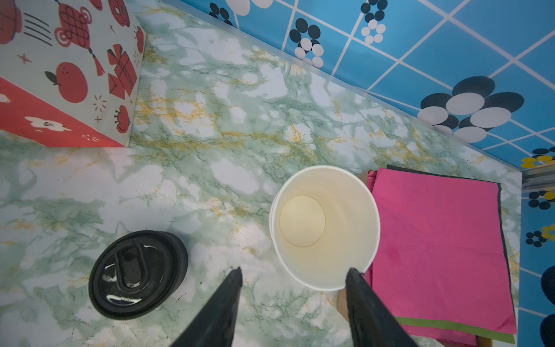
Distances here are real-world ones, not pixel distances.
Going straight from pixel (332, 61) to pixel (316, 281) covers 387 mm.
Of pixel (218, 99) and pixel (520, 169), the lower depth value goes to pixel (218, 99).
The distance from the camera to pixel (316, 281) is 149 mm.
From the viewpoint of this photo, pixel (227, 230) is 302 mm away.
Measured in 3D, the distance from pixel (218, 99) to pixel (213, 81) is 37 mm.
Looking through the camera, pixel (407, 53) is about 333 mm away.
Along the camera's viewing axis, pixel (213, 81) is 358 mm out.
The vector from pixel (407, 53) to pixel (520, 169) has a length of 394 mm.
